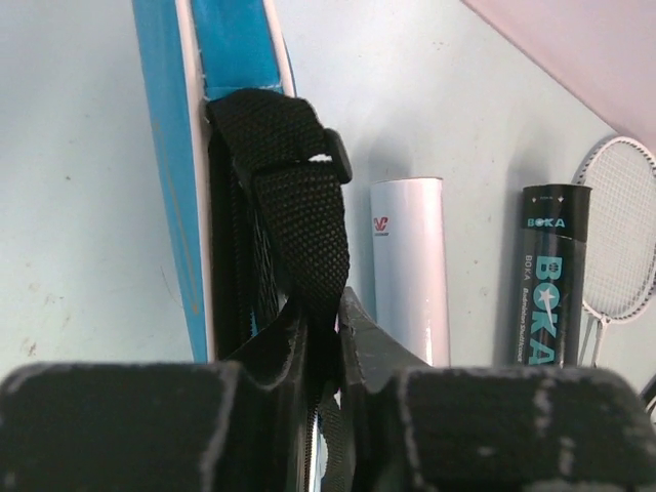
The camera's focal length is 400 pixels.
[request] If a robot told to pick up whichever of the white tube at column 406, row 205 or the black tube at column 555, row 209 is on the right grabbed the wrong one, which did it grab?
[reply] the white tube
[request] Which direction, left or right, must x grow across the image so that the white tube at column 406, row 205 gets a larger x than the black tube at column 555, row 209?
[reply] left
